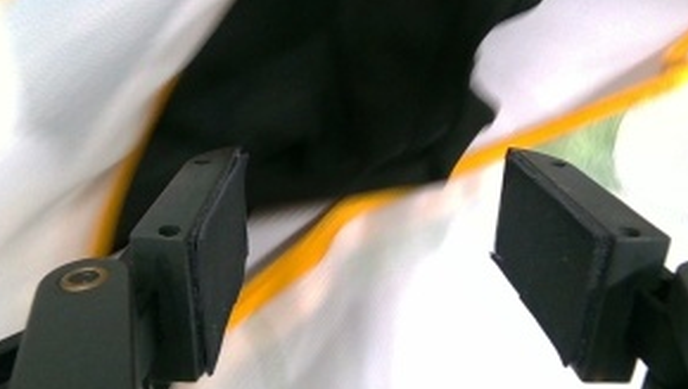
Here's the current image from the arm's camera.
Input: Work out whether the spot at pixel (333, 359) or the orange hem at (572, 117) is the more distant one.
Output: The orange hem at (572, 117) sits farther back.
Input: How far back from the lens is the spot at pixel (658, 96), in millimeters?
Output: Its depth is about 187 mm.
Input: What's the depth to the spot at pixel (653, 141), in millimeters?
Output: Roughly 179 mm.
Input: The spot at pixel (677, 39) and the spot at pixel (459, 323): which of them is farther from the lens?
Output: the spot at pixel (677, 39)
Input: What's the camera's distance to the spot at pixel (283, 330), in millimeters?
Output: The depth is 139 mm.
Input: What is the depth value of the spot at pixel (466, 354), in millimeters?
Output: The camera is 142 mm from the spot at pixel (466, 354).
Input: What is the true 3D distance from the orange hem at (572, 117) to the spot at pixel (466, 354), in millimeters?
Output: About 92 mm.
